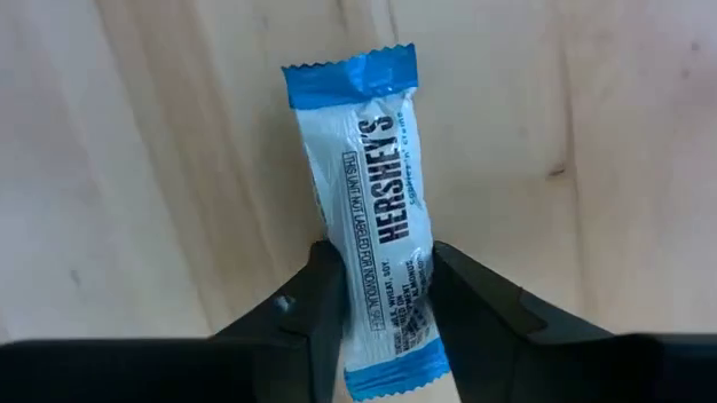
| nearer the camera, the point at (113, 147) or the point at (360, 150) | The point at (360, 150). |
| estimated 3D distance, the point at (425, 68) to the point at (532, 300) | 58 mm. |
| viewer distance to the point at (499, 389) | 66 mm. |
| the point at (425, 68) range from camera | 92 mm. |
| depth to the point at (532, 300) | 71 mm. |
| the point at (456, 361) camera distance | 86 mm. |
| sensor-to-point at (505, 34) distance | 89 mm. |
